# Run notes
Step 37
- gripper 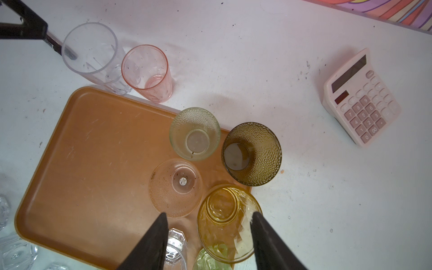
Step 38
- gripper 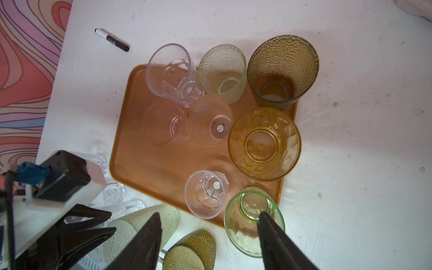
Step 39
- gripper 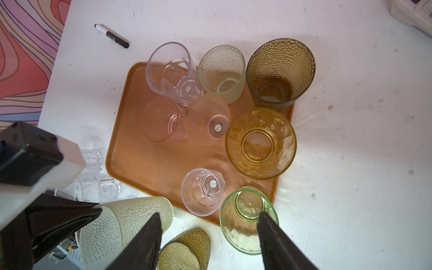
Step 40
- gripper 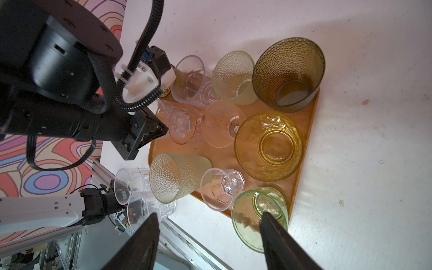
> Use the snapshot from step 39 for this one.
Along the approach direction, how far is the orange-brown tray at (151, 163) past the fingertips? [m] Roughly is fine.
Roughly 0.21m.
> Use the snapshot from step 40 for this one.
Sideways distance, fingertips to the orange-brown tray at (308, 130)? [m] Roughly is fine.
0.16m right.
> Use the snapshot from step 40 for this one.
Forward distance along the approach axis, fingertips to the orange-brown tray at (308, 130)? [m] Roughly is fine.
Roughly 0.15m.
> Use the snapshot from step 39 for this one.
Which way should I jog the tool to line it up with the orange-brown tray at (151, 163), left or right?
Left.
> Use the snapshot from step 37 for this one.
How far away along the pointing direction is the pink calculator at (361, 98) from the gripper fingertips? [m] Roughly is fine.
Roughly 0.22m.
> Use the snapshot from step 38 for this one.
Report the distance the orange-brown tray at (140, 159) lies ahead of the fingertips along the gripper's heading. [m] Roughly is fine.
Roughly 0.23m.
